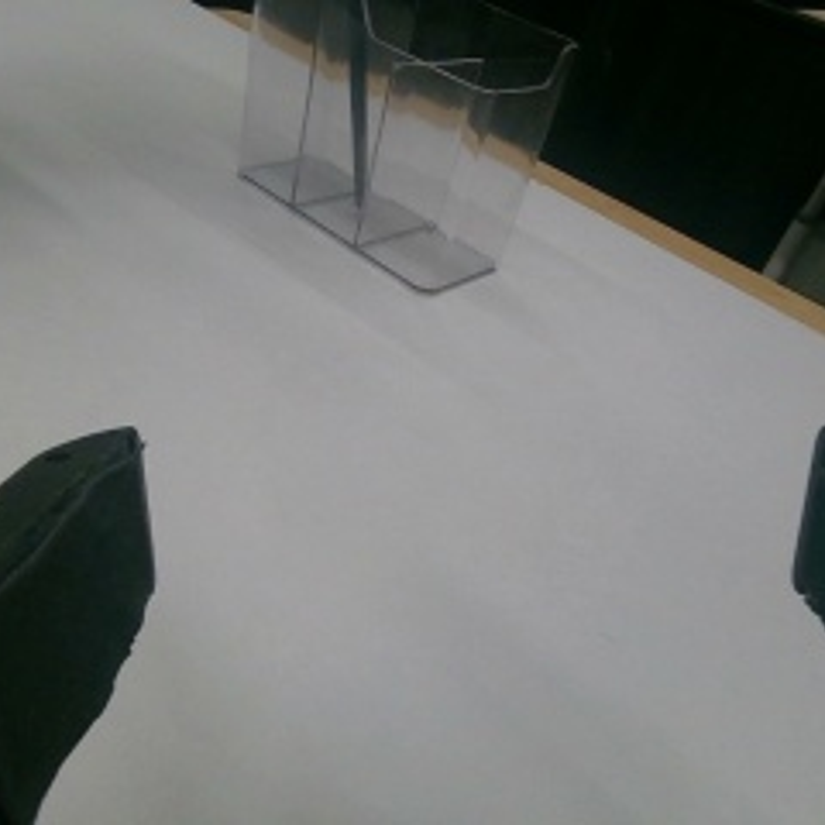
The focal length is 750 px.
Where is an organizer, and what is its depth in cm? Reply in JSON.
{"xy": [403, 87], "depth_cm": 28.1}
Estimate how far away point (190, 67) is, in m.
0.469
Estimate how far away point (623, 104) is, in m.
1.737
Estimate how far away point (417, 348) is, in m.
0.285
